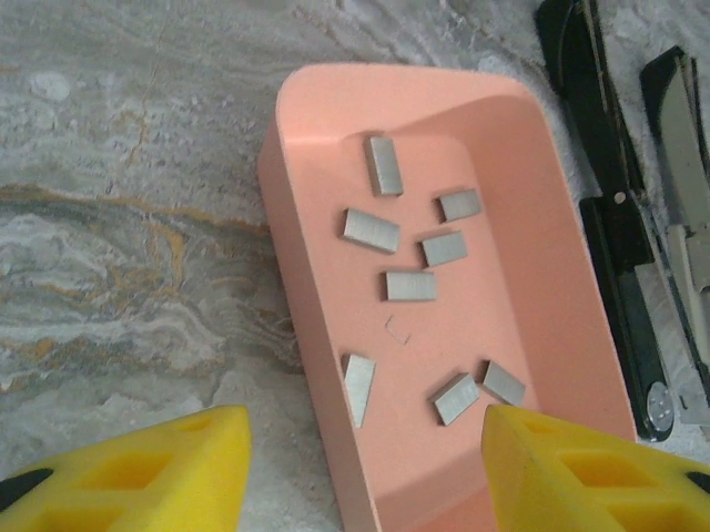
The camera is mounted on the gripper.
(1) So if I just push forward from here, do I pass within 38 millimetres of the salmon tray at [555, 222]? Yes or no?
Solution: no
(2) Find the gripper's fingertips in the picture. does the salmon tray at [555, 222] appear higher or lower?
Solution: higher
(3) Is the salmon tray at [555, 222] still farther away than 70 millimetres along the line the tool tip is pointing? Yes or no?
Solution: yes
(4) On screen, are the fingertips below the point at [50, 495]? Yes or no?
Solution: no
